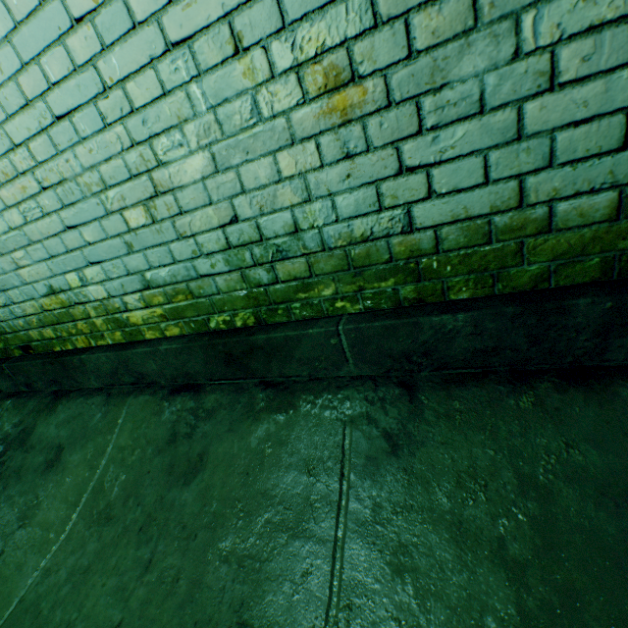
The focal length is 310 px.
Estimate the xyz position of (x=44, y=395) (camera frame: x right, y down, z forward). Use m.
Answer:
(-1.80, 0.55, 2.09)

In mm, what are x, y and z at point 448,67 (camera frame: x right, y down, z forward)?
(355, -649, 826)

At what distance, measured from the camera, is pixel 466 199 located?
96 cm

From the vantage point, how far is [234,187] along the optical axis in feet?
3.83

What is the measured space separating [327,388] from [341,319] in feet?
0.94

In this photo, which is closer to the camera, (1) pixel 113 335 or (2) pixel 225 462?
(2) pixel 225 462

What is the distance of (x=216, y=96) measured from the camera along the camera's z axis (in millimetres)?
1029

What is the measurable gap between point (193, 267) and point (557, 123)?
1346 mm

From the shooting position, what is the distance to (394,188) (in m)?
1.01

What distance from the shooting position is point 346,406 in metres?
1.19

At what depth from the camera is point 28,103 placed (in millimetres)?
1244

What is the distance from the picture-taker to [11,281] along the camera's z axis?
187cm

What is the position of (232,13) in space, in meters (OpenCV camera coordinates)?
(-0.24, -0.87, 0.91)

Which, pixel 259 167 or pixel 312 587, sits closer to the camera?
pixel 312 587

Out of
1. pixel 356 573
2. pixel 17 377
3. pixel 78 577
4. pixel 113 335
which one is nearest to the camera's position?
pixel 356 573

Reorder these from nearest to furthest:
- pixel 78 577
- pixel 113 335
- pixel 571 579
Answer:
pixel 571 579
pixel 78 577
pixel 113 335

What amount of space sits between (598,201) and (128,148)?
1.58 metres

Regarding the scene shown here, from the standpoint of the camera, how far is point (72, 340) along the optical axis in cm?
199

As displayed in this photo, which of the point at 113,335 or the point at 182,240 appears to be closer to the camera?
the point at 182,240

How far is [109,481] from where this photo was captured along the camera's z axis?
1462mm

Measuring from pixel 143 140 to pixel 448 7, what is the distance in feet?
3.48

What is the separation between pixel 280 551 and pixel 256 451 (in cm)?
35

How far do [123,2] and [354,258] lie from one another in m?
1.08
